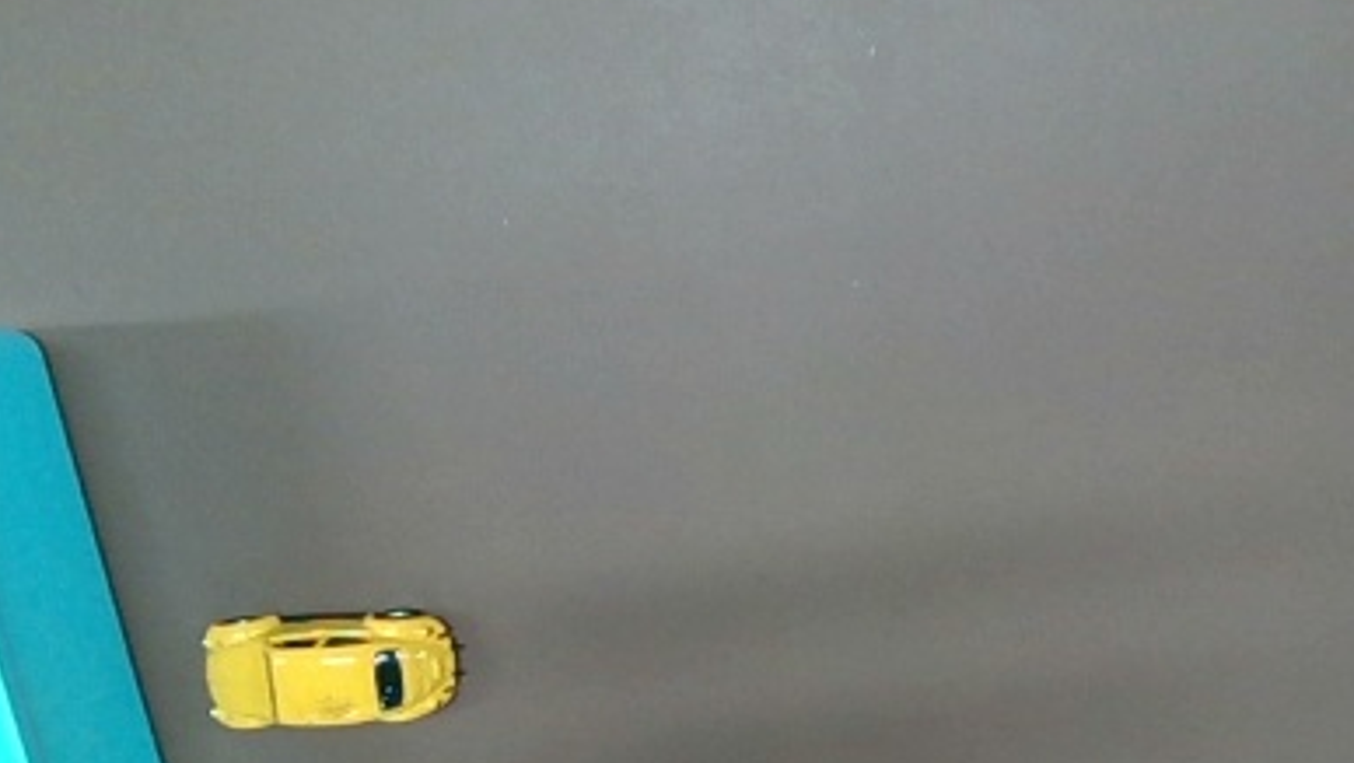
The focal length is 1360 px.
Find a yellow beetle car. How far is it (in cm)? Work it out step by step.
Position in the image: (281, 670)
Edges: (209, 675), (461, 663)
Size in pixels = sqrt((461 - 209)^2 + (675 - 663)^2) = 252 px
Physical size: about 10.4 cm
Distance from the camera = focal length * physical size / size in pixels = 1360 * 10.4 / 252 = 56.1 cm
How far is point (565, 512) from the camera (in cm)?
58.2
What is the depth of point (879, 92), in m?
0.55
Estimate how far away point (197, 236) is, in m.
0.56
